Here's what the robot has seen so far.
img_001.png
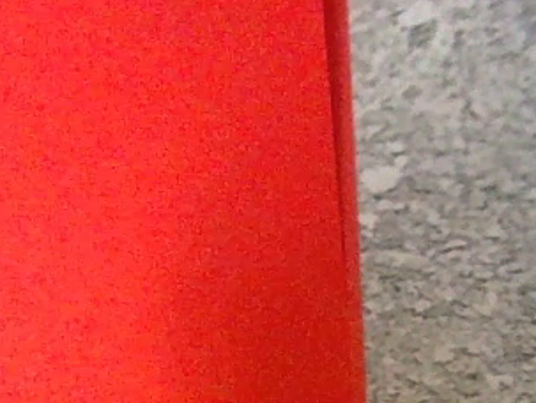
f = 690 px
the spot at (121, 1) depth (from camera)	3 inches
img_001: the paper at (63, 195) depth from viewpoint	3 inches
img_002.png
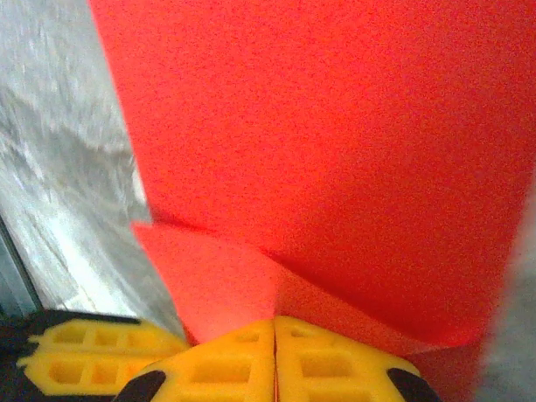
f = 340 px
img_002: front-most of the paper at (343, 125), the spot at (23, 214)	the paper at (343, 125)
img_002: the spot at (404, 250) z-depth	2 inches
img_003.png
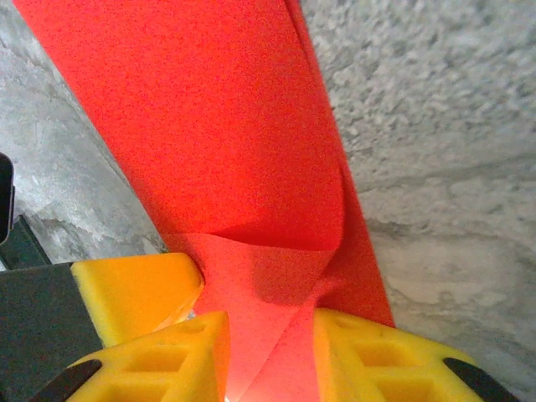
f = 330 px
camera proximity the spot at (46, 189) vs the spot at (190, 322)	the spot at (190, 322)
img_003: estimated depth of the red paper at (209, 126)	3 inches
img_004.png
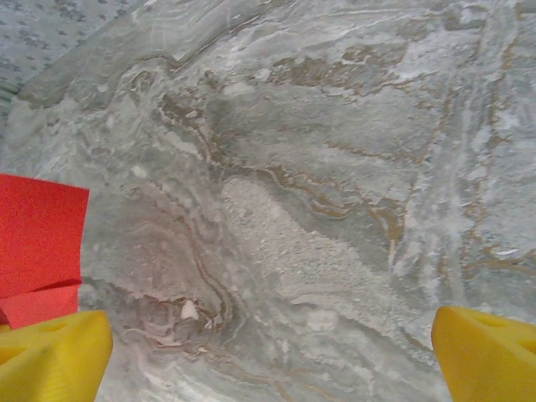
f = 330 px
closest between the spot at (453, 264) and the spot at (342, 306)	the spot at (453, 264)
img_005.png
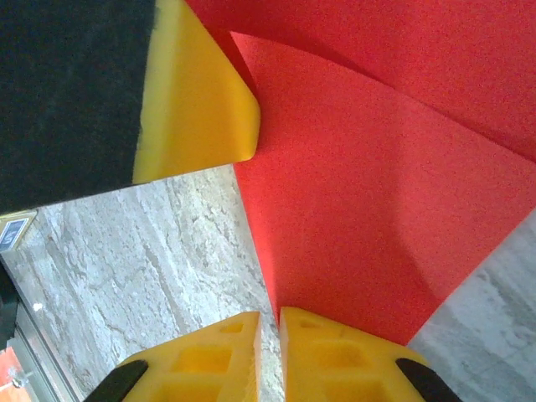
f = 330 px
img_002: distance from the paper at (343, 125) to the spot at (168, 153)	2 inches
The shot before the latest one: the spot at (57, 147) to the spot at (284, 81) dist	16 inches
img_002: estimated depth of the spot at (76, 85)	5 inches
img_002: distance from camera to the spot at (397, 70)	2 inches
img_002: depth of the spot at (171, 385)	2 inches
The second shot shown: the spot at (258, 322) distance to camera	3 inches
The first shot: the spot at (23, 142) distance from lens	3 inches
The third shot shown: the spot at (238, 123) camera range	3 inches
